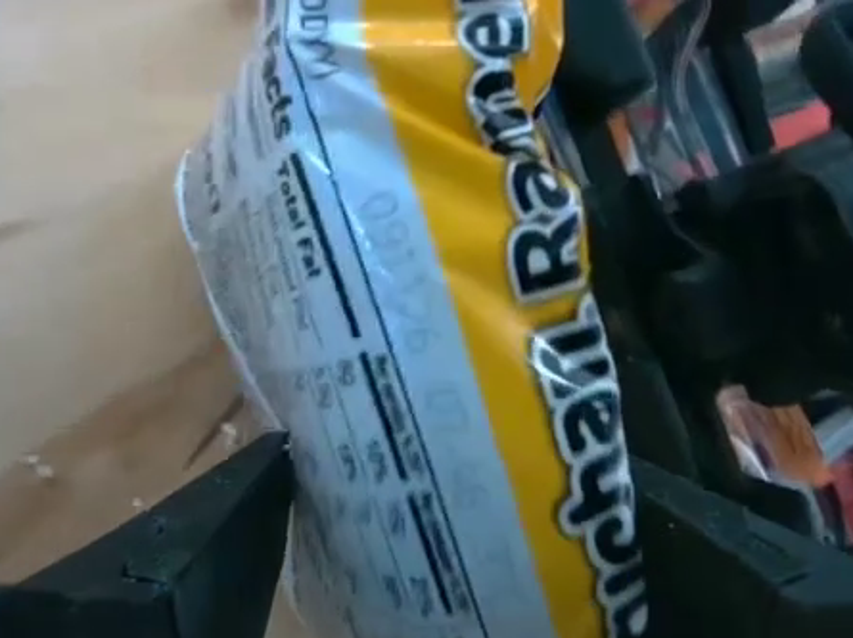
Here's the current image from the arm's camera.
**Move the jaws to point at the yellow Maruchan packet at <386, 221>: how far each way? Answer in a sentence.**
In its own frame, the gripper should go toward the yellow Maruchan packet at <386, 221> by 8 mm to the left and 45 mm up.

